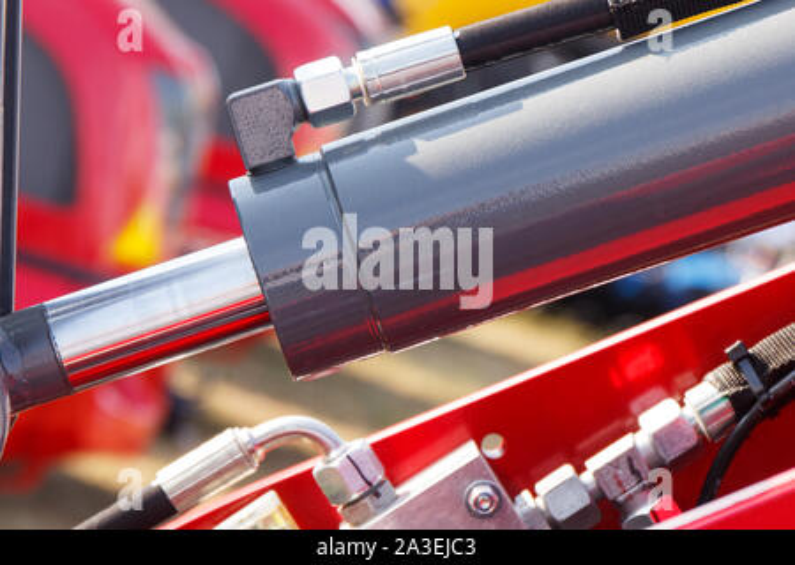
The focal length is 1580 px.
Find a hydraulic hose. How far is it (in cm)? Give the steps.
Pixel: (214, 470)
Edge pixels: (76, 527), (317, 421)
Size in the image = √((317 - 76)² + (527 - 421)²) = 263 px
Real size ≈ 13.2 cm
Distance from the camera = focal length × real size / size in the image = 1580 × 13.2 / 263 = 79.3 cm
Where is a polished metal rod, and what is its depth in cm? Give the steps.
Pixel: (158, 315)
Edge pixels: (57, 348), (258, 283)
Size in the image = √((258 - 57)² + (348 - 283)²) = 211 px
Real size ≈ 8.8 cm
Distance from the camera = focal length × real size / size in the image = 1580 × 8.8 / 211 = 65.9 cm
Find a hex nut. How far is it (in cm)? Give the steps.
Pixel: (348, 472)
Edge pixels: (322, 489), (377, 456)
Size in the image = √((377 - 322)² + (489 - 456)²) = 64 px
Real size ≈ 3.1 cm
Distance from the camera = focal length × real size / size in the image = 1580 × 3.1 / 64 = 76.5 cm
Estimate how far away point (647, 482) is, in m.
0.776
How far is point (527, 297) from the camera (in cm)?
65.2
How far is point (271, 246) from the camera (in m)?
0.635
